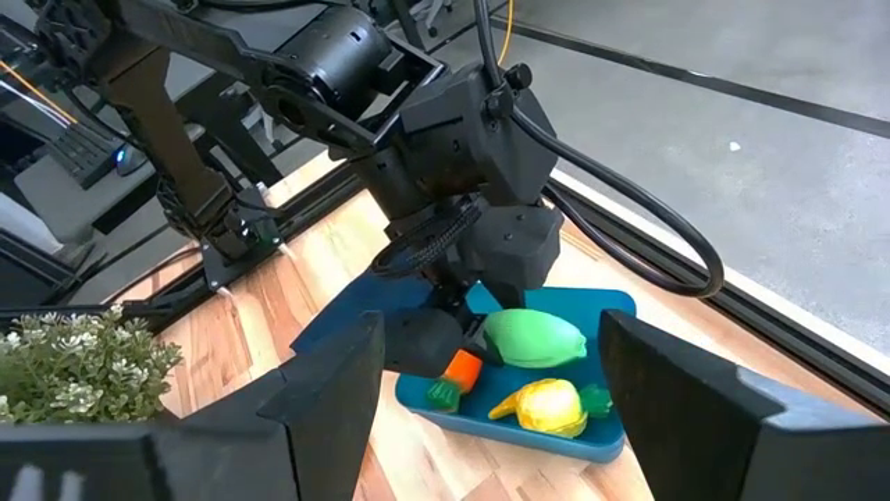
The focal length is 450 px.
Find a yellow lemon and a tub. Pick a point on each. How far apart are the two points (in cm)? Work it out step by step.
Yellow lemon: at (549, 405), depth: about 34.3 cm
Tub: at (598, 298), depth: about 37.8 cm
Gap across the image: about 9.2 cm
Depth gap = 37.8 - 34.3 = 3.5 cm
Total distance = sqrt(gap across the image^2 + depth gap^2) = sqrt(9.2^2 + 3.5^2) = 9.8 cm
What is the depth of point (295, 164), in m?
2.638
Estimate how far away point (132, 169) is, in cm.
95.0
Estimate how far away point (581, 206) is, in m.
0.513
